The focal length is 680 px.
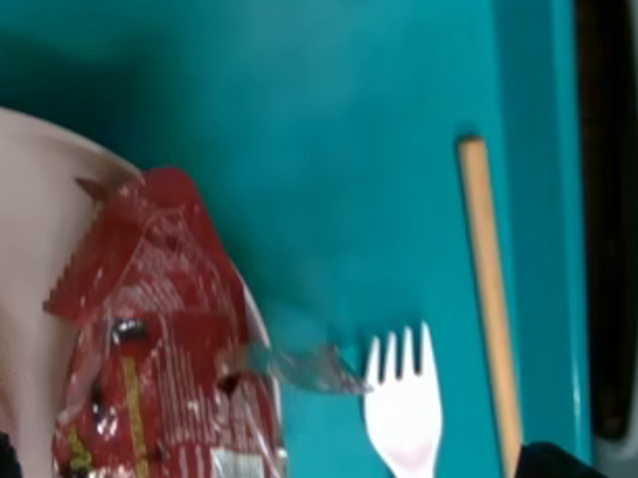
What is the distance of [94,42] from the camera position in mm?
174

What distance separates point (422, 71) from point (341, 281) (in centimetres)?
6.6

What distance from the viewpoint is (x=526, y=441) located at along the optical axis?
0.779 ft

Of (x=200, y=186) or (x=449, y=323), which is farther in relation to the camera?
(x=449, y=323)

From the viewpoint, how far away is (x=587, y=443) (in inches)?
8.94

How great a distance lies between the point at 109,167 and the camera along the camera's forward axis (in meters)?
0.167

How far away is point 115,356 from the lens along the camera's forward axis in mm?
153

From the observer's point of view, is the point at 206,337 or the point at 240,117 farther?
the point at 240,117

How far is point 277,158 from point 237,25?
38 millimetres

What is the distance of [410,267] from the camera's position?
8.31 inches

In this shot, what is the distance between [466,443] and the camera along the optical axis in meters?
0.236

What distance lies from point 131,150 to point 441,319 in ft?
0.358

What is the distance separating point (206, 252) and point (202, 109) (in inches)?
1.79

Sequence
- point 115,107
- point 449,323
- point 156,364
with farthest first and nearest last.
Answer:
1. point 449,323
2. point 115,107
3. point 156,364

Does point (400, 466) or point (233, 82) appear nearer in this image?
point (233, 82)

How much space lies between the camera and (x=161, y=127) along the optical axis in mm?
184

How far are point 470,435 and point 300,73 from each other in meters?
0.135

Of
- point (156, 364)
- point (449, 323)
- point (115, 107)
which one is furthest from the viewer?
point (449, 323)

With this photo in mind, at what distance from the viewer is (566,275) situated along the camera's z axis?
0.206 metres

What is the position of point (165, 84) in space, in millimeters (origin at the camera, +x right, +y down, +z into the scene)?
(-42, -42, 181)

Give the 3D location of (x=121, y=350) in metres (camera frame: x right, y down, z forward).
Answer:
(-0.046, 0.026, 0.153)

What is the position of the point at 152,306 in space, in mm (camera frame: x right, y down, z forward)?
(-39, 16, 155)

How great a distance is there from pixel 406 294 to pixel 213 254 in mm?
74
